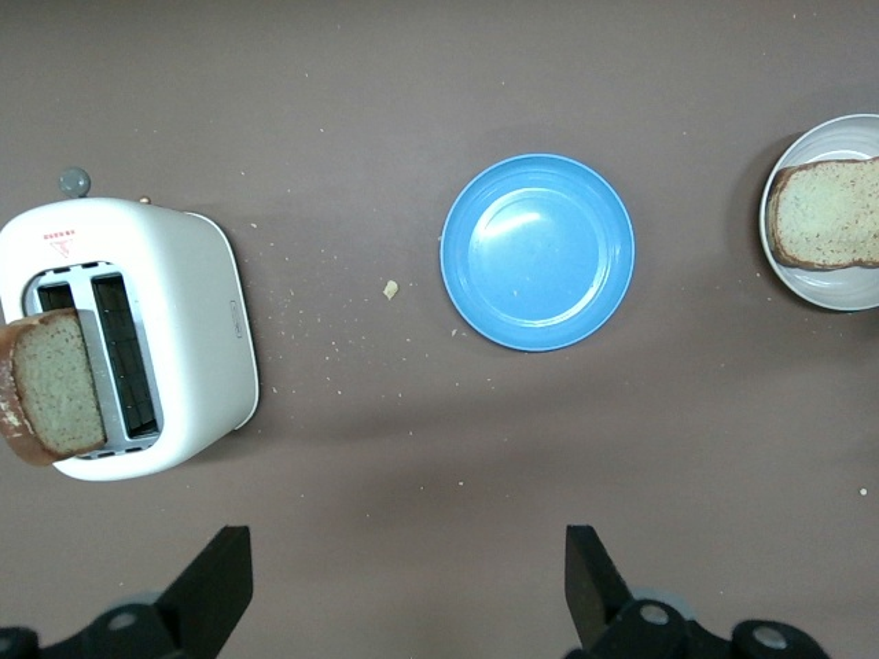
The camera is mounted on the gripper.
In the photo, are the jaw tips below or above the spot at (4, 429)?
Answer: Below
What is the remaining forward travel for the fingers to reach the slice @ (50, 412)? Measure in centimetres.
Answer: 20 centimetres
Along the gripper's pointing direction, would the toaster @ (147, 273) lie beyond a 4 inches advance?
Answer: Yes
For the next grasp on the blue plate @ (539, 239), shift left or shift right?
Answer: Right
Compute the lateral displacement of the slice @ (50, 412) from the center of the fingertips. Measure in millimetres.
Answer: 262 millimetres to the left
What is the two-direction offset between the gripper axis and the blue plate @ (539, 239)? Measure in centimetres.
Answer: 11 centimetres to the right, 13 centimetres up
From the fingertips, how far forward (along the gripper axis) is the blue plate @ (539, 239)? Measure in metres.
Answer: 0.40 metres
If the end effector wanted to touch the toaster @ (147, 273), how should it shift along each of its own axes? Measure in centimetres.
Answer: 22 centimetres to the left, 9 centimetres up, 25 centimetres forward
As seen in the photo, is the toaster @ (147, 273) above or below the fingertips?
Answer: Above
